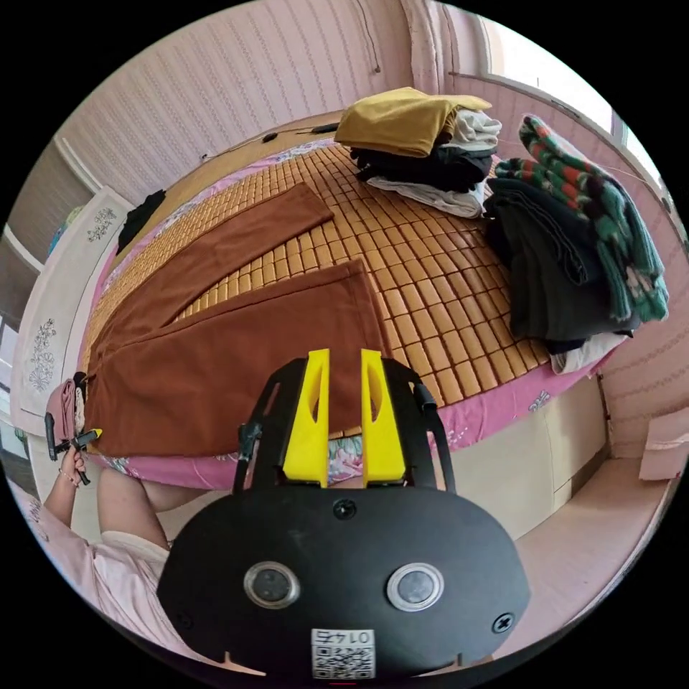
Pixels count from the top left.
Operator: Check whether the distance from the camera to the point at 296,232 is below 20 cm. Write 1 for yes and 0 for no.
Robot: 0
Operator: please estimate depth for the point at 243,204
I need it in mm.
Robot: About 414 mm from the camera.
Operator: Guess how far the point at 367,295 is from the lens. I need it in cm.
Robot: 24.4 cm, roughly.
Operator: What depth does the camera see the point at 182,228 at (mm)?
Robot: Roughly 477 mm from the viewpoint.
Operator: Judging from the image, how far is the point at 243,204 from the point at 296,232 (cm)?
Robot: Looks like 27.6 cm.
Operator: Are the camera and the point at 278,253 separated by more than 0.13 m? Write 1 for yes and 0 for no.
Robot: 1
